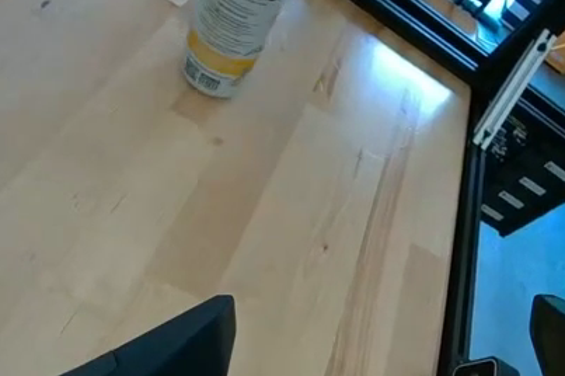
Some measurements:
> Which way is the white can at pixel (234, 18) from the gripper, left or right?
left
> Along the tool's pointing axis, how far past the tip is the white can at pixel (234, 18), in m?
about 0.259 m
